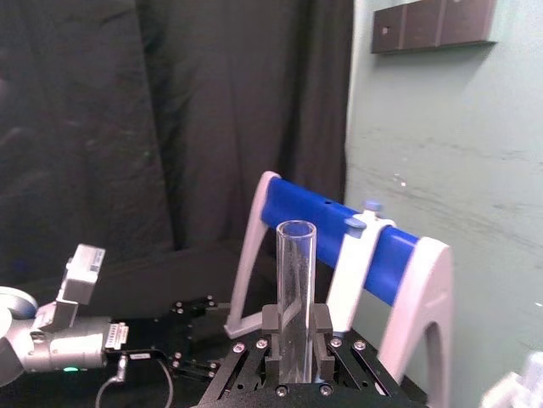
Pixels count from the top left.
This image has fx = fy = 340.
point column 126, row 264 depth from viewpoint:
77 centimetres
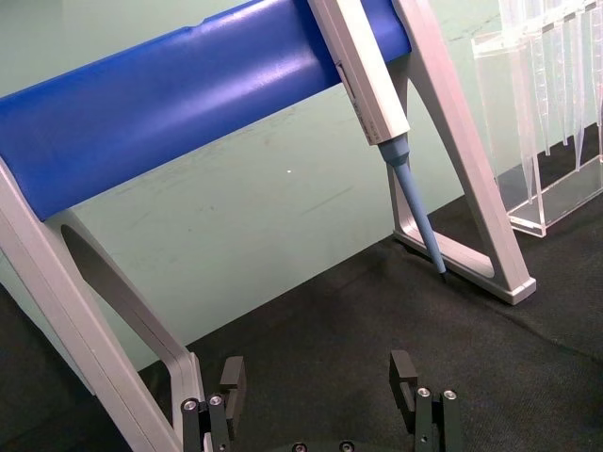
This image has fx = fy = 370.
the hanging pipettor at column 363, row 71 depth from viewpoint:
22 centimetres
